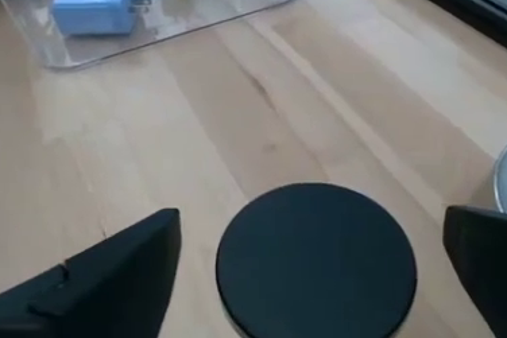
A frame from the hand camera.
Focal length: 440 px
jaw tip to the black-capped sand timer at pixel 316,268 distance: 1.2 cm
